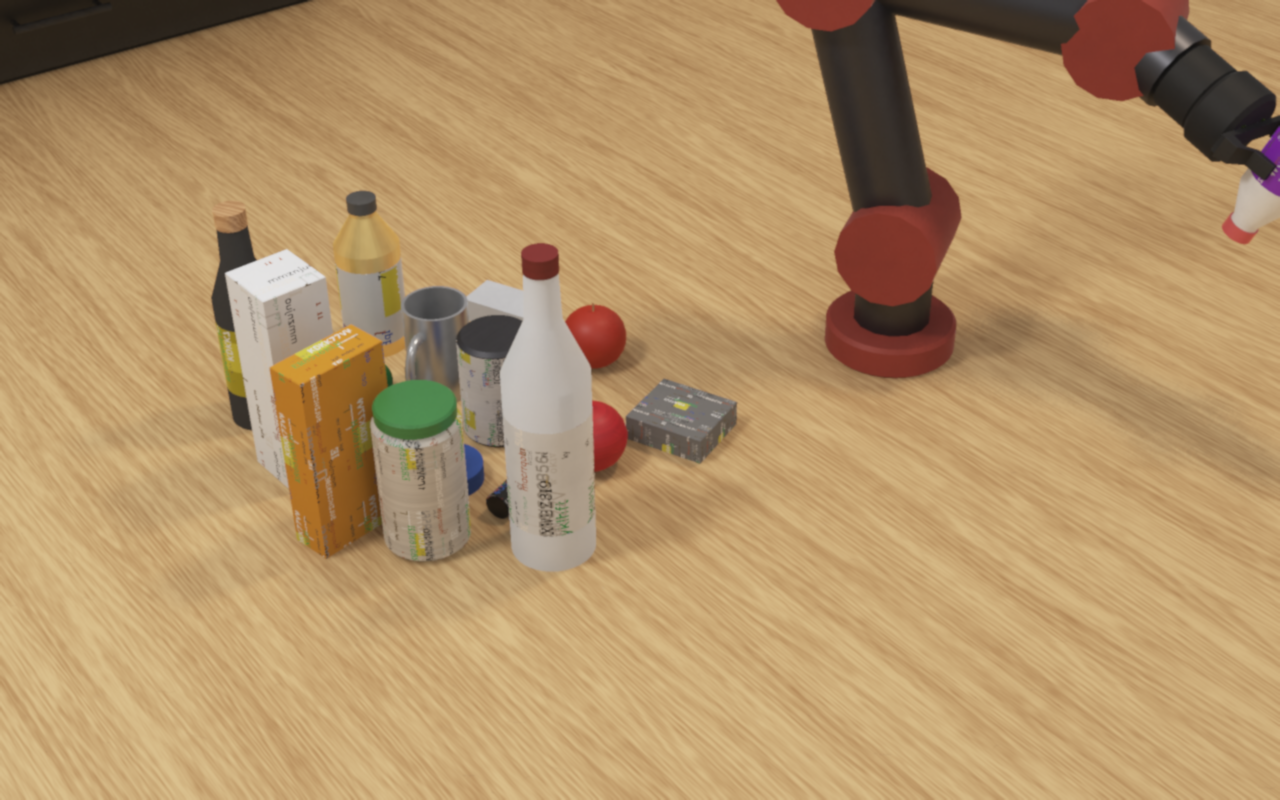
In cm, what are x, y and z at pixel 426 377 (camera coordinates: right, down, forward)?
(-21.2, -2.2, 167.2)

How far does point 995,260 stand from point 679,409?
490 millimetres

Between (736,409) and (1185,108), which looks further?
(736,409)

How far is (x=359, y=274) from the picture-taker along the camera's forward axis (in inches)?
66.99

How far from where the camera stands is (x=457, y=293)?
1.68 meters

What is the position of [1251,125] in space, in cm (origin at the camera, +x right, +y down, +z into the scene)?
(55.3, -24.8, 152.5)

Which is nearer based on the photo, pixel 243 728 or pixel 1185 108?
pixel 243 728

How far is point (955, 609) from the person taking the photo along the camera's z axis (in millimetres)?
1438

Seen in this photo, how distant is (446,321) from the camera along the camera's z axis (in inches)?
64.43

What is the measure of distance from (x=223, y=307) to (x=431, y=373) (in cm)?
21.3

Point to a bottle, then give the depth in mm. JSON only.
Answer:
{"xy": [548, 427], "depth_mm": 1392}

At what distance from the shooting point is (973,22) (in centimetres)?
156.0

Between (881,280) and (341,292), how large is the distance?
548 millimetres

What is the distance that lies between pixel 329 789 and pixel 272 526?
1.080ft

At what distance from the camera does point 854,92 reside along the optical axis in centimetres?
158.8

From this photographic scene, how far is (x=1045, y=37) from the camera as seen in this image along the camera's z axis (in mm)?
1565

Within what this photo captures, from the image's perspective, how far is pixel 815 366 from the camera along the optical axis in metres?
1.74
